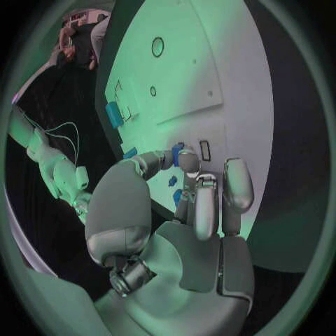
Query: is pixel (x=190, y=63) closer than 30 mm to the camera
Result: No
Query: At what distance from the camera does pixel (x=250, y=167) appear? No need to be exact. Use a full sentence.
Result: In camera coordinates, pixel (x=250, y=167) has a depth of 9 cm.
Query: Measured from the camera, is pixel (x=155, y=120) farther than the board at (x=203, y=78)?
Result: Yes
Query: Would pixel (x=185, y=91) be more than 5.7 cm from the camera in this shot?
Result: Yes
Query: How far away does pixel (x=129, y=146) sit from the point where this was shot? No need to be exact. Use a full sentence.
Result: From the viewpoint of this photo, pixel (x=129, y=146) is 28 cm away.
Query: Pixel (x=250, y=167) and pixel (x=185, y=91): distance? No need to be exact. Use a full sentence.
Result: Taking depth into account, pixel (x=250, y=167) and pixel (x=185, y=91) are 11 cm apart.
